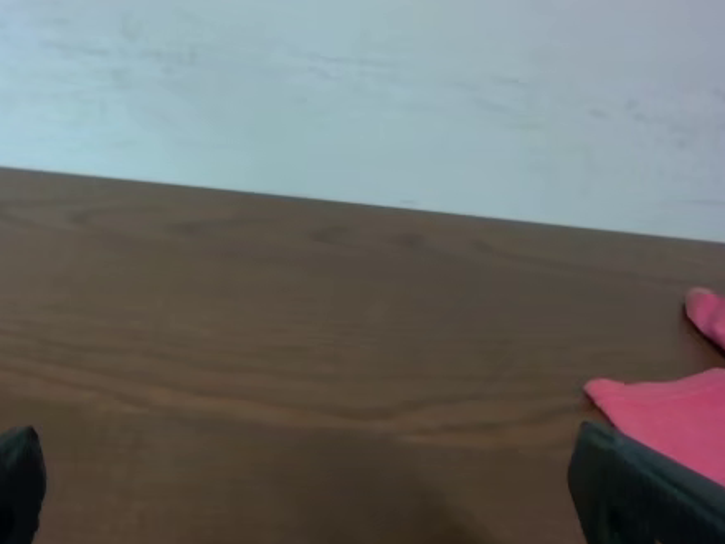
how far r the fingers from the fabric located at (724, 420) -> The distance separating the fabric located at (724, 420) from the fingertips is 14.8in.
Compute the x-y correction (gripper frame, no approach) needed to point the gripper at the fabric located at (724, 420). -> The in-plane displacement from the gripper axis to the fabric located at (724, 420) amounts to 10.8in to the right and 6.3in down.
